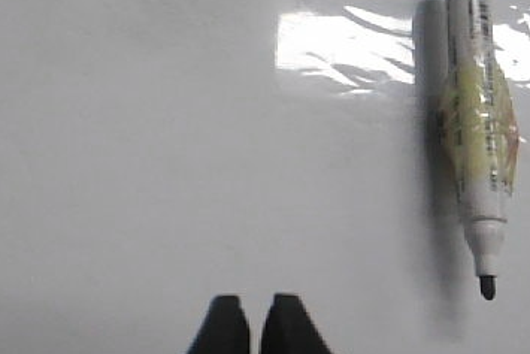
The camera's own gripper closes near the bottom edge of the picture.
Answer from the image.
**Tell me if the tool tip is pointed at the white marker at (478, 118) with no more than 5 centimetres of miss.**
no

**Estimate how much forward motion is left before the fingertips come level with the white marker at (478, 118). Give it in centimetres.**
I'd say 14.7 centimetres.

